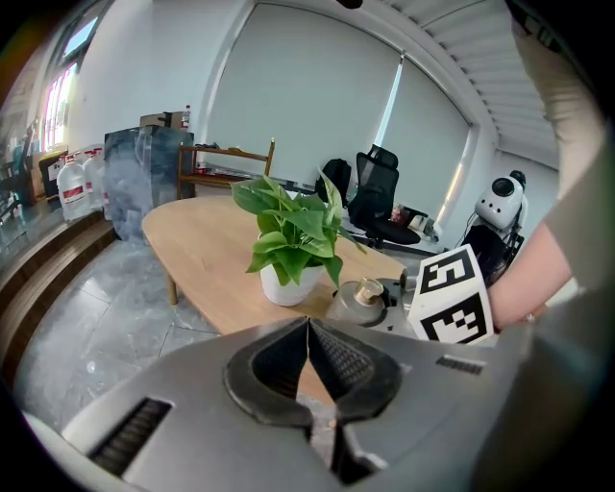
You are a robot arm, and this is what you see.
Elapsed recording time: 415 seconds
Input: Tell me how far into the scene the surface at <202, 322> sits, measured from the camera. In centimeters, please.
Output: 55.1 cm.
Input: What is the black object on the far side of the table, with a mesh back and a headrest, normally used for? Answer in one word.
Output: Sitting
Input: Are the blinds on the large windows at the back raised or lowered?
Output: They are lowered
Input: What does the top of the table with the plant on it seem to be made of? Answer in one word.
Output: Wood
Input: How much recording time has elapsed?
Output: 415 seconds
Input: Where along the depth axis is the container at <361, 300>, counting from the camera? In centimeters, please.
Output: 16.9 cm.
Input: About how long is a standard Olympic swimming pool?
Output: 50 metres
